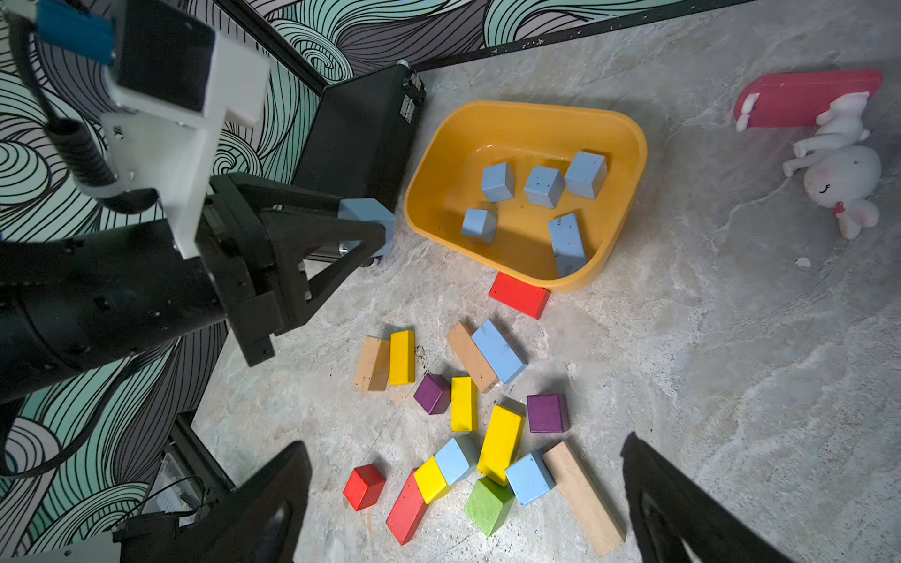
### Would telling the robot to swing its gripper rightward in the camera frame send it away from it or toward it, with respect to the red block at (527, 298)?
toward it

### If the gripper needs to reach the yellow cube at (505, 425), does it go right or left from the camera's viewpoint?
right

### A stop to keep the brick at (408, 511) from being shoved away by the gripper should go on which side of the brick at (408, 511), left or right, in the camera's view?
left

